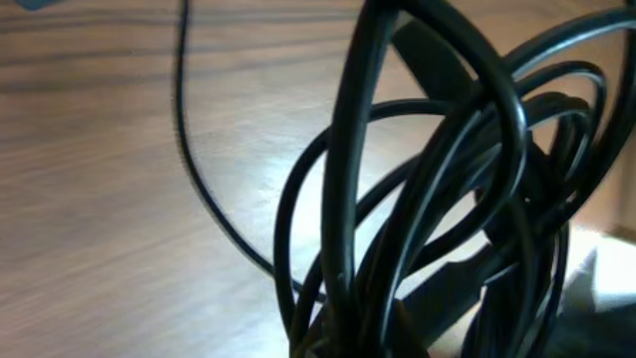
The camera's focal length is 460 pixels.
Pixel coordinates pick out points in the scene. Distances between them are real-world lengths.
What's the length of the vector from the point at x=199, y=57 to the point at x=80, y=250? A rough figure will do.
9cm.

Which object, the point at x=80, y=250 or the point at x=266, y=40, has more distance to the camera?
The point at x=266, y=40.

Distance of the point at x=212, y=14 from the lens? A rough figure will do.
20cm.

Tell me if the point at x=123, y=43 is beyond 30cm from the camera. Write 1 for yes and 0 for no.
0

